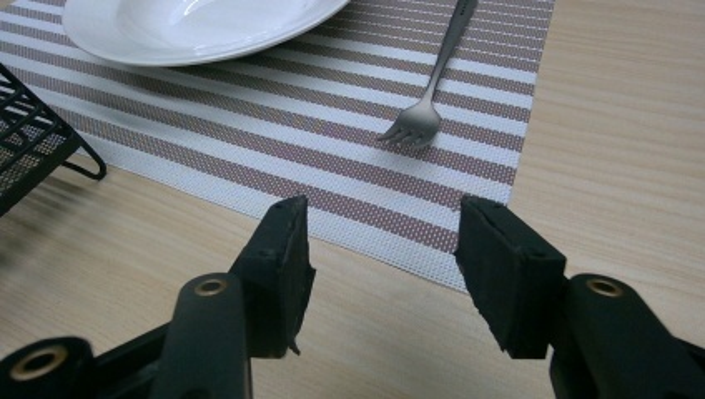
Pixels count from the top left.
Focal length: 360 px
Q1. Give the 3D distance separating the fork at [424, 117] and the plate at [192, 32]. Answer in inches. Format: JSON
A1. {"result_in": 7.3}

Q2. Does the plate at [192, 32] sit beyond the 4 inches mark from the camera? Format: JSON
A2. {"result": true}

Q3. So how far is the striped placemat at [250, 125] from the point at [576, 251], in inches? Format: JSON
A3. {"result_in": 7.0}

Q4. What is the distance between the camera and the fork at [424, 117], in inches? Format: JSON
A4. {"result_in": 7.9}

